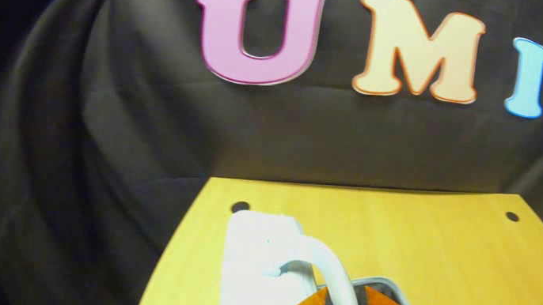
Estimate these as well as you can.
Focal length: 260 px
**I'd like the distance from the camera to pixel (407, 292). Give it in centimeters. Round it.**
The camera is 35 cm from pixel (407, 292).

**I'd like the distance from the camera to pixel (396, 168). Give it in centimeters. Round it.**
The camera is 64 cm from pixel (396, 168).

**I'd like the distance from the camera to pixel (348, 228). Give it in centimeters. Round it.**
The camera is 54 cm from pixel (348, 228).

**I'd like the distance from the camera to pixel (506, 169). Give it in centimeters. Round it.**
The camera is 56 cm from pixel (506, 169).

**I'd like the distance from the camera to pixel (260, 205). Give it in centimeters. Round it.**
The camera is 65 cm from pixel (260, 205).

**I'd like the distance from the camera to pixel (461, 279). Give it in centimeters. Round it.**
The camera is 34 cm from pixel (461, 279).

